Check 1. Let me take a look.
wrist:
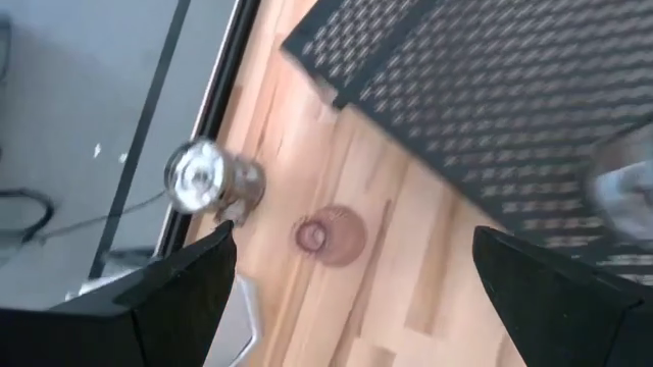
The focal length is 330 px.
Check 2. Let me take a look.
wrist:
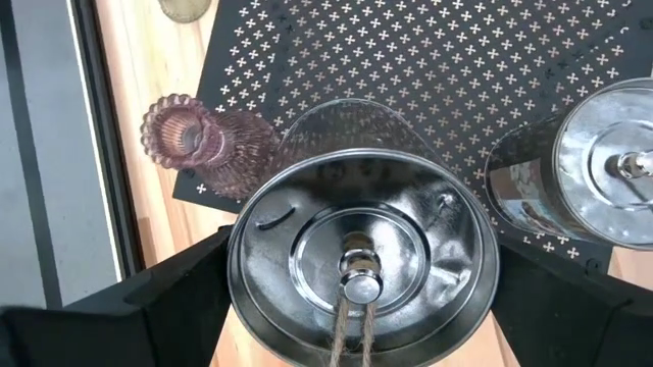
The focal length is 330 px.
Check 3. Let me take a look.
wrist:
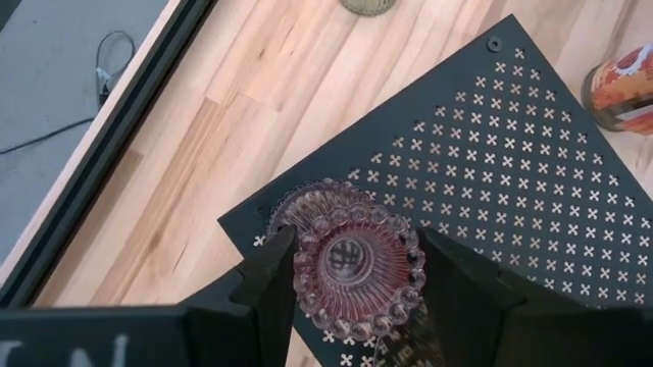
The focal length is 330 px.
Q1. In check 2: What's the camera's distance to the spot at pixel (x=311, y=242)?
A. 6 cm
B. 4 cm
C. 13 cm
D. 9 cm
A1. D.

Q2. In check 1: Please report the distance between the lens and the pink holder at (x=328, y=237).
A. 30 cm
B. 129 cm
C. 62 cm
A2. A.

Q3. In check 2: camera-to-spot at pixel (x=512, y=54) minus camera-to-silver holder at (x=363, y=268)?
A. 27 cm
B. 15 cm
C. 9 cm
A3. B.

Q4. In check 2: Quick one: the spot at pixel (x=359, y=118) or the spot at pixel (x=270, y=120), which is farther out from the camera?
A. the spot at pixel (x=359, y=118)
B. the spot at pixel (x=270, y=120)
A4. B.

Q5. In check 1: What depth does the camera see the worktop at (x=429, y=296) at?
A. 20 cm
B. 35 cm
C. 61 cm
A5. B.

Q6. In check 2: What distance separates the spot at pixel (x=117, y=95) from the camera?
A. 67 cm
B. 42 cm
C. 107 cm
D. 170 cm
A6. B.

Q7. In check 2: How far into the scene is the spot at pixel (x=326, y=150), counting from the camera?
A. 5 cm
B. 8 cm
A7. B.

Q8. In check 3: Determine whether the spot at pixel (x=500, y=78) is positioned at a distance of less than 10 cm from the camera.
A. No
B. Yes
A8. A.

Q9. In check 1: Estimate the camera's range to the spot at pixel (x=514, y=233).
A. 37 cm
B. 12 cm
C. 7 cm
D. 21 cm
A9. D.

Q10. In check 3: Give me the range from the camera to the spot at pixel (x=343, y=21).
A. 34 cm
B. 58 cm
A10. A.

